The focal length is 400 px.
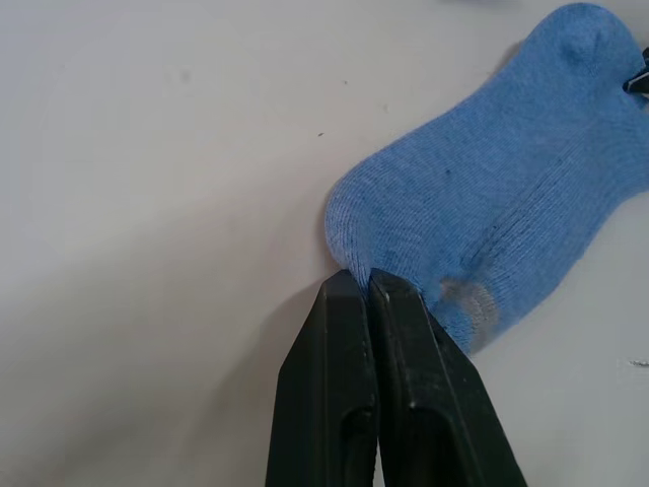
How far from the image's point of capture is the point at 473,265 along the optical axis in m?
0.11

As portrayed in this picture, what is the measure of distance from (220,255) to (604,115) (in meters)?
0.17

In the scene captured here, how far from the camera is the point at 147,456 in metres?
0.08

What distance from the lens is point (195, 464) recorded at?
0.08 metres

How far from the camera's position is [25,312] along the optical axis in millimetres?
81

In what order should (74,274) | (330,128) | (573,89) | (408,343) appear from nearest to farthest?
(408,343) < (74,274) < (330,128) < (573,89)

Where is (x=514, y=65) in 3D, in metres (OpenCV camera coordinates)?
(0.076, -0.070, 0.157)

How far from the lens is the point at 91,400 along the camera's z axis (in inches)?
3.11

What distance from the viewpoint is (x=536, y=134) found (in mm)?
146

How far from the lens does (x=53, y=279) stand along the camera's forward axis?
85mm

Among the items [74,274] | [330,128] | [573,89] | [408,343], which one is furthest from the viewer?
[573,89]

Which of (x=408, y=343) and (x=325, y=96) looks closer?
(x=408, y=343)

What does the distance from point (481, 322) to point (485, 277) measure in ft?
0.04

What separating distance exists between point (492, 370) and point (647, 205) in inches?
4.44

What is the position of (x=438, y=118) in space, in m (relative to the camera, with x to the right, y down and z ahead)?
(0.039, -0.041, 0.134)

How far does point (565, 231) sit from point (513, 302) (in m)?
0.04

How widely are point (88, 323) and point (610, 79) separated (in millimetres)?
219

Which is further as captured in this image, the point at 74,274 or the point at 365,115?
the point at 365,115

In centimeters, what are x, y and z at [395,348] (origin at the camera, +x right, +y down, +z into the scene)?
(1.2, 1.8, 6.6)

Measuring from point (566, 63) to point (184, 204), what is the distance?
0.17 metres

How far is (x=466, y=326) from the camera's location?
10.4 centimetres

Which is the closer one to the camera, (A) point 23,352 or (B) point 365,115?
(A) point 23,352

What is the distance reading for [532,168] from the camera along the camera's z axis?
13.6cm
